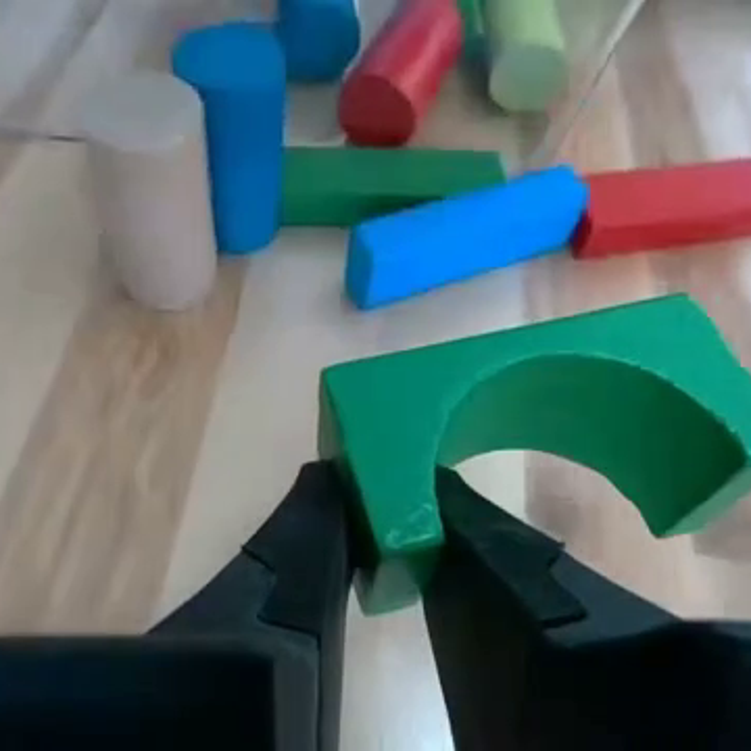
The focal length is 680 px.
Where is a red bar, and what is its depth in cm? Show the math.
Position in the image: (683, 207)
Endpoints: (676, 165), (685, 246)
Apparent size = √((685 − 676)² + (246 − 165)²) = 81 px
Physical size ≈ 2.8 cm
Distance from the camera = focal length × physical size ÷ apparent size = 680 × 2.8 ÷ 81 = 23.5 cm
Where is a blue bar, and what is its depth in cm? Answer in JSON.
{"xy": [464, 234], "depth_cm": 19.8}
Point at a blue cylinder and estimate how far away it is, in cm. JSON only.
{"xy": [234, 126], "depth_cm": 17.7}
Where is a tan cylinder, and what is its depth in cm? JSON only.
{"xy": [151, 192], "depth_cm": 16.8}
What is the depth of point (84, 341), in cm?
19.7
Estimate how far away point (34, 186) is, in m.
0.229
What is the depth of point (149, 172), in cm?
16.3
